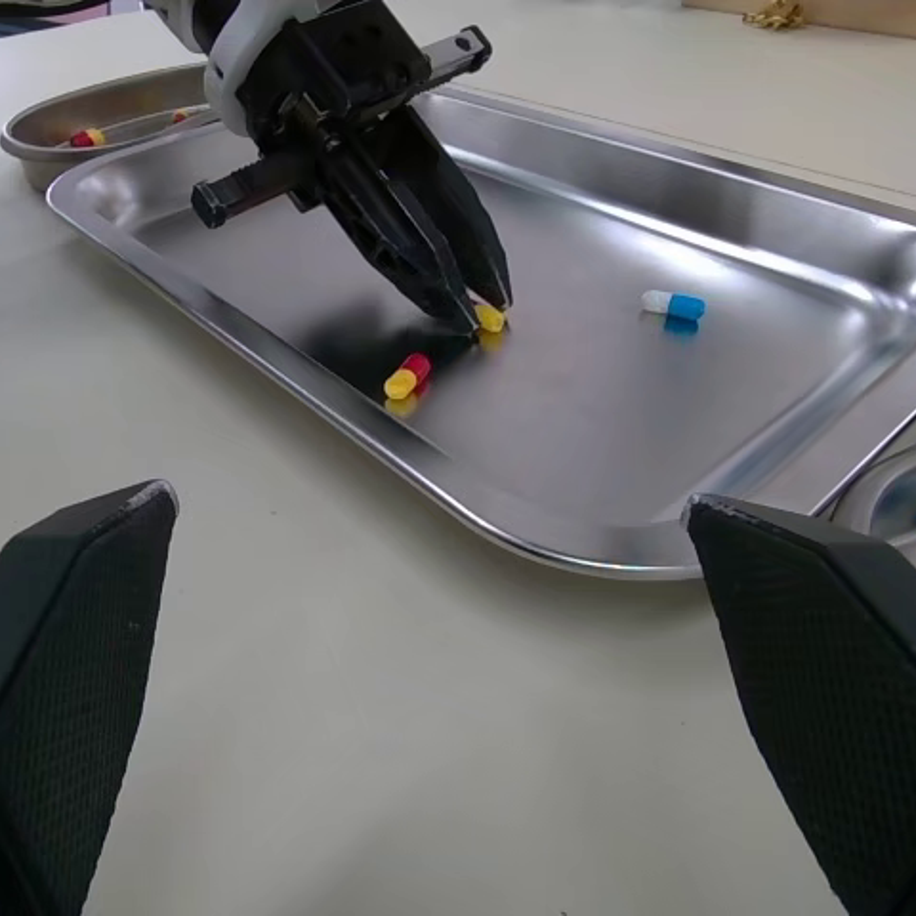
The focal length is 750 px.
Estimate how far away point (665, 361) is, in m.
0.228
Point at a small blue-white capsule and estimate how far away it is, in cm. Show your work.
Position in the image: (678, 306)
Endpoints: (641, 301), (705, 310)
Size in pixels = √((705 - 641)² + (310 - 301)²) = 65 px
Actual size ≈ 2.0 cm
Depth = focal length · actual size / size in pixels = 750 · 2.0 / 65 = 23.1 cm
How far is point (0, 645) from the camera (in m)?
0.062
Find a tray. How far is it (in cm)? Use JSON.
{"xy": [569, 434], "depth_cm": 20.4}
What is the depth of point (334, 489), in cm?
19.2
